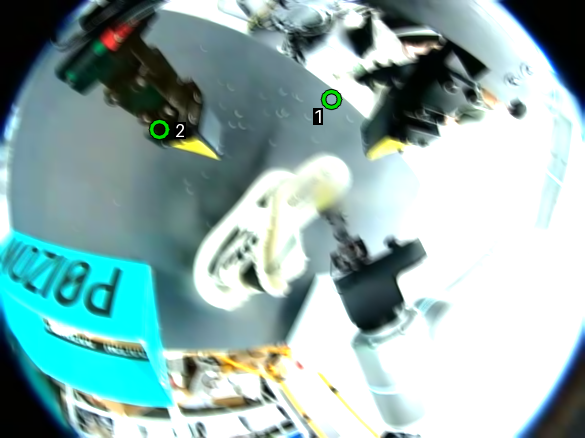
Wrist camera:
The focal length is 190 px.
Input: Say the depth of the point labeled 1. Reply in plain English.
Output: The distance from the camera to the point labeled 1 comes out to 30.4 cm.
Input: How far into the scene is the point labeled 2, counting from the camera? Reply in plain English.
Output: From the viewpoint of this photo, the point labeled 2 is 6.4 cm away.
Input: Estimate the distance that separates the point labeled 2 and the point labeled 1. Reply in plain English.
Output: The real-world distance between the point labeled 2 and the point labeled 1 is approximately 33.2 cm.
